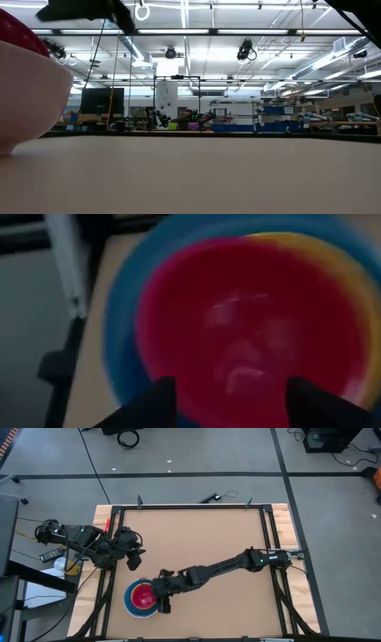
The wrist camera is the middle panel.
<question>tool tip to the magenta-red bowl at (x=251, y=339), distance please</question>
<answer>About 0.057 meters.</answer>
